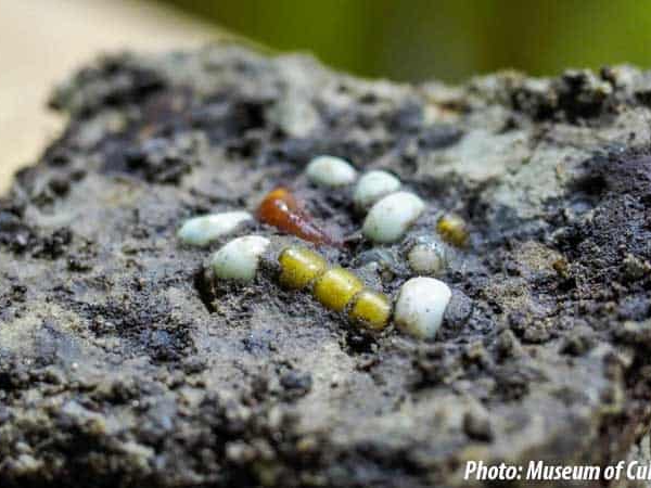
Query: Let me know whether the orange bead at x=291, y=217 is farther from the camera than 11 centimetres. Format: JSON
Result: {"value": true}
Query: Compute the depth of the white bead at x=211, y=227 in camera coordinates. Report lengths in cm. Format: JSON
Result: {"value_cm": 22.2}
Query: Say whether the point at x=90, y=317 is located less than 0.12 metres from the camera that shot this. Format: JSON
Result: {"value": false}
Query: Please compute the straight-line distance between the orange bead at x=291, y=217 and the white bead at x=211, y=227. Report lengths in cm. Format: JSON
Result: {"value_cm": 1.2}
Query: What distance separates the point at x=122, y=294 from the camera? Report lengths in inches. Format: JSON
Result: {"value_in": 8.5}
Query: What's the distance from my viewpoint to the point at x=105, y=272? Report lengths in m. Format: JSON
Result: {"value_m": 0.221}
